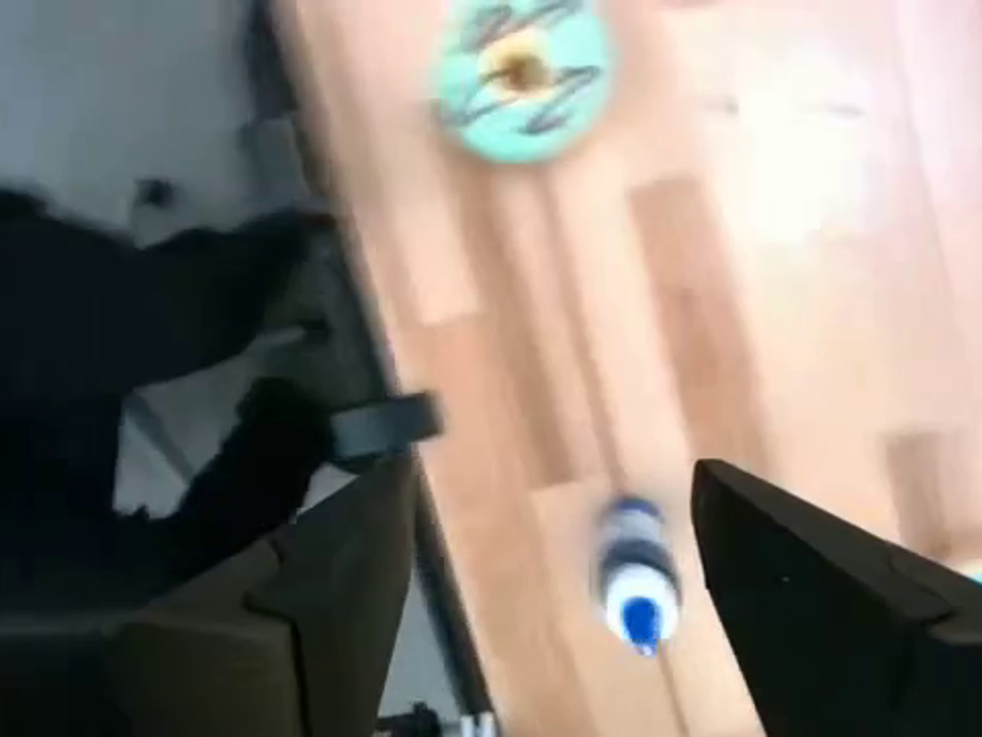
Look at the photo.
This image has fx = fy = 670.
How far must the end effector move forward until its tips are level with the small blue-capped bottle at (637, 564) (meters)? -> 0.137 meters.
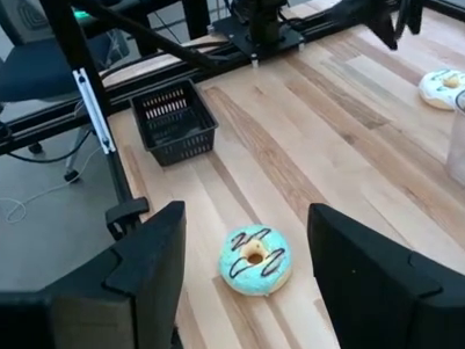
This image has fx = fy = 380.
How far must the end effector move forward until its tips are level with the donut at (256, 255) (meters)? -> 0.263 meters.
